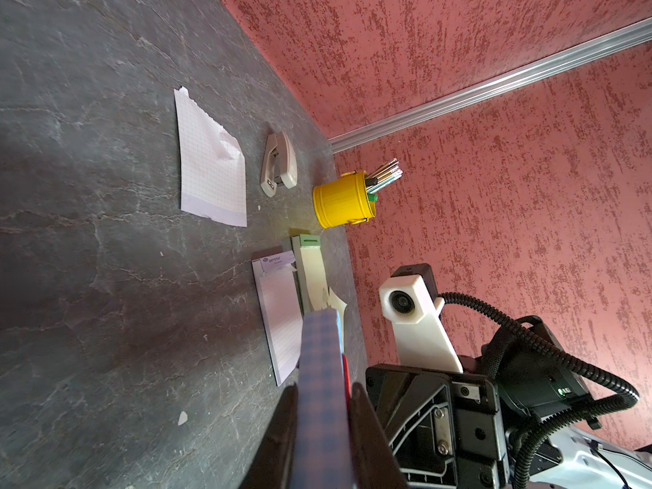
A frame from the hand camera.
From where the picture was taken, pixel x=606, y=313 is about 64.7 cm away.
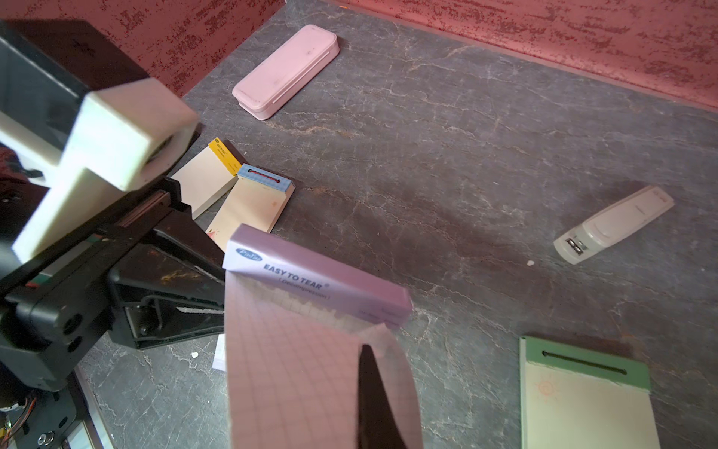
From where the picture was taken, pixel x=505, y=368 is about 24.4 cm away.
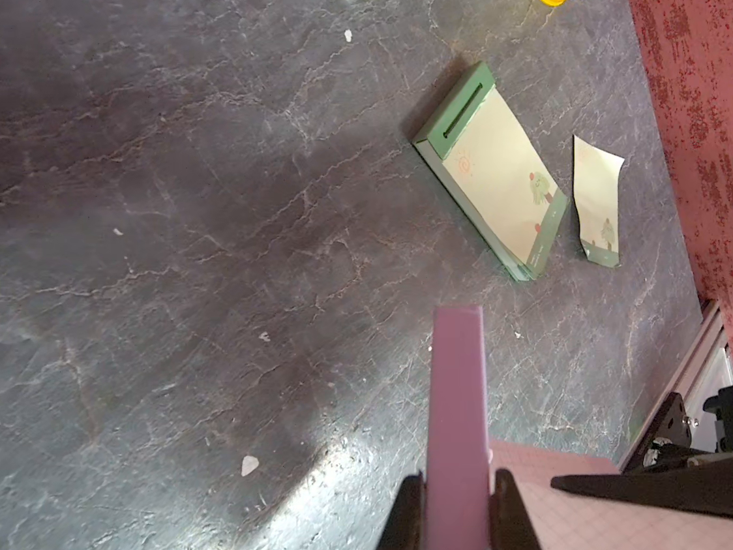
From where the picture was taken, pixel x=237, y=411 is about 24.3 cm away.
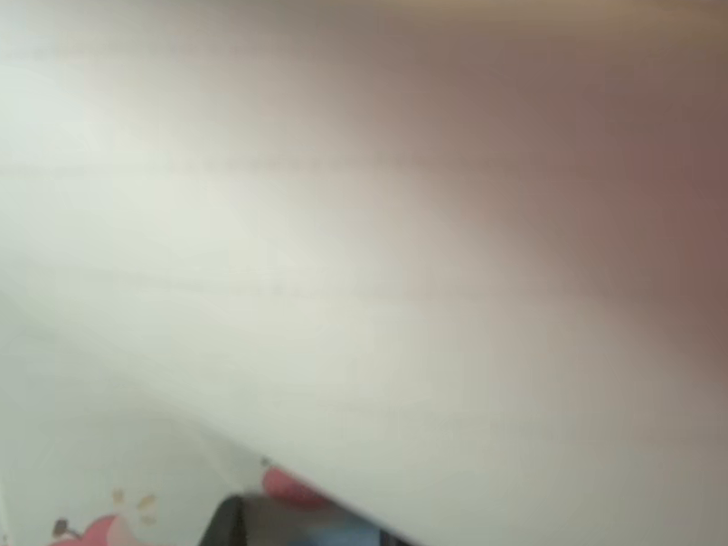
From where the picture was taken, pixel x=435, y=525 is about 5.5 cm away.
